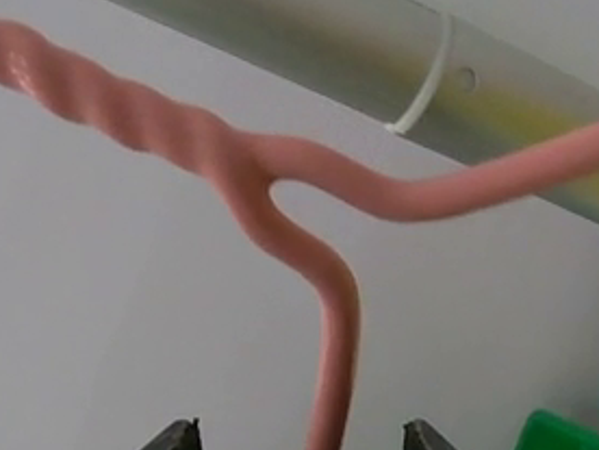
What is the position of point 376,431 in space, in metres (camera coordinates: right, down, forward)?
(0.074, 0.197, 0.798)

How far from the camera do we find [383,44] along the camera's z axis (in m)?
0.138

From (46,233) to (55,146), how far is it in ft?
0.246

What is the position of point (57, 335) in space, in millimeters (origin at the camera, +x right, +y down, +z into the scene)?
(-213, 98, 749)

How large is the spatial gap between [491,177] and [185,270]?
654 millimetres

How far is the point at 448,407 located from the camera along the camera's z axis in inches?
31.83

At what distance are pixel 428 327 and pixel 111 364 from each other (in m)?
0.296

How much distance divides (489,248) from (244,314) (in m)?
0.241

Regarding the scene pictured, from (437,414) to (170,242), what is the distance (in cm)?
30.2

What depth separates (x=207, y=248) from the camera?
2.519ft

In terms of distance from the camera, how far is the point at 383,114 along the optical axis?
148 millimetres

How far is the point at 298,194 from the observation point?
779mm

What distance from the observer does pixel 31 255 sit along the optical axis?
2.443ft

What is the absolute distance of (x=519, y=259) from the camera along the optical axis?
81.5cm

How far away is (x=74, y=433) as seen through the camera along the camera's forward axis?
75.4 centimetres

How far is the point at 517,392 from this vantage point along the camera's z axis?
819 mm

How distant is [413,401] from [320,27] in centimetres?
70.4

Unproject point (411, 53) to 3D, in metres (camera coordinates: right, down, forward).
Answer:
(0.018, -0.027, 0.139)
